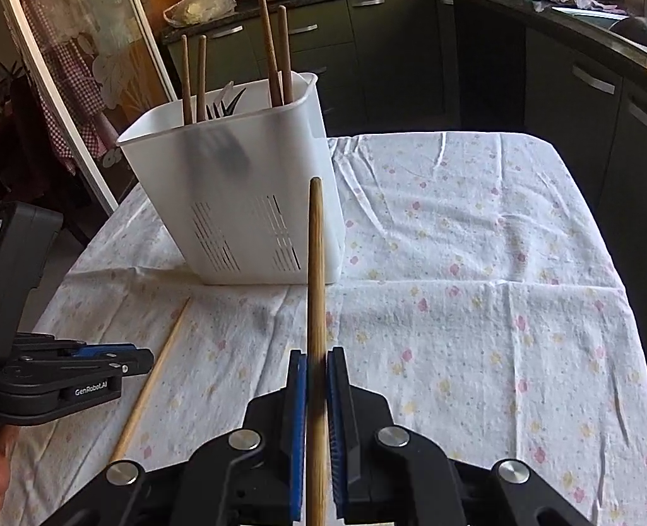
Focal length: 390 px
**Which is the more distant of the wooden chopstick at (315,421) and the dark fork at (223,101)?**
dark fork

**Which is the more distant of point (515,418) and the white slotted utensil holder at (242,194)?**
white slotted utensil holder at (242,194)

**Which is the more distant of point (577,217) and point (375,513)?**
point (577,217)

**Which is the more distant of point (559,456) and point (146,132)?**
point (146,132)

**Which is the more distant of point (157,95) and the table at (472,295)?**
point (157,95)

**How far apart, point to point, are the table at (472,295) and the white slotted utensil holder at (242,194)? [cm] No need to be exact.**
18

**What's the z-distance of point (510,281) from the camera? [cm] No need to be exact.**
28

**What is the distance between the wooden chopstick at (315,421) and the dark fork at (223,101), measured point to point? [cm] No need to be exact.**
24

